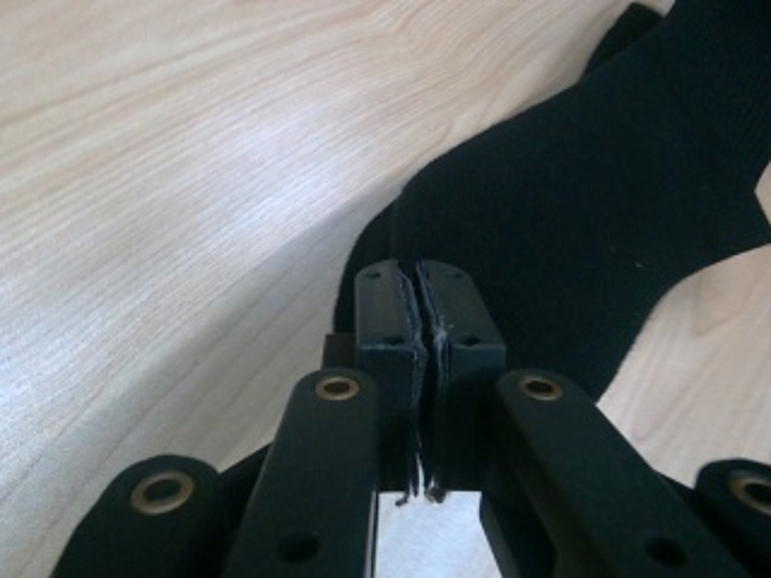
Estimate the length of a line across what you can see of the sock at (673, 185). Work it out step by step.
Actual size ≈ 10.2 cm
Opposite edges: (580, 82), (735, 254)
Apparent size = √((735 − 580)² + (254 − 82)²) = 232 px
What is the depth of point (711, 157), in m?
0.23
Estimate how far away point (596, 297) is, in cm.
19.4
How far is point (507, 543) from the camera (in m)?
0.07
